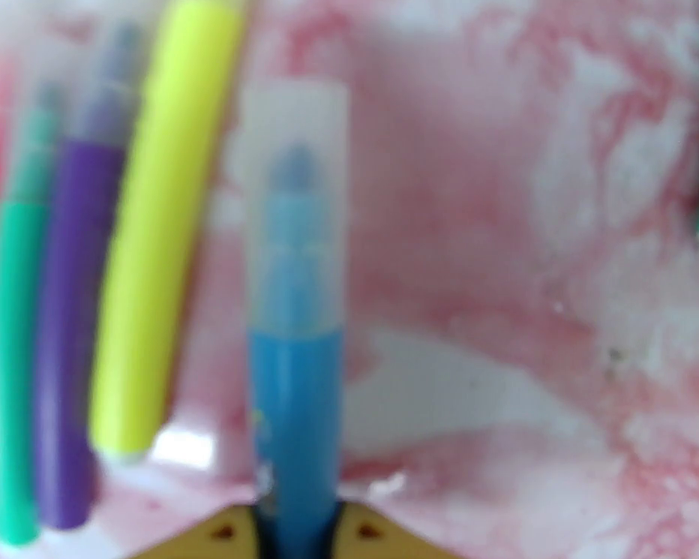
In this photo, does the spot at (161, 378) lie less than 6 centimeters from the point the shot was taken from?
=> No.
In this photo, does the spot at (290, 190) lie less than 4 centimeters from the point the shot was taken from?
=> No.
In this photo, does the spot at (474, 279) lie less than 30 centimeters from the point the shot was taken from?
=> Yes.
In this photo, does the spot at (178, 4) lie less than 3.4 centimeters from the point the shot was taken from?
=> No.
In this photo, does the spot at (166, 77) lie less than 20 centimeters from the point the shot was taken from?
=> Yes.
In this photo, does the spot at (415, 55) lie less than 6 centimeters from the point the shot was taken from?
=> No.
